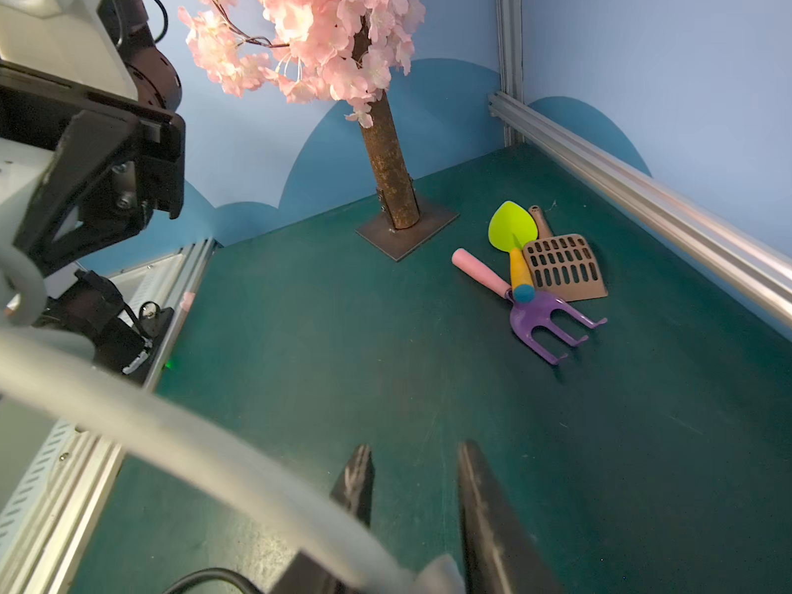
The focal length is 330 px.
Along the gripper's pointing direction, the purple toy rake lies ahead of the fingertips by 282 mm.
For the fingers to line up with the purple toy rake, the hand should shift 142 mm to the right.
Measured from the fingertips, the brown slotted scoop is 397 mm away.
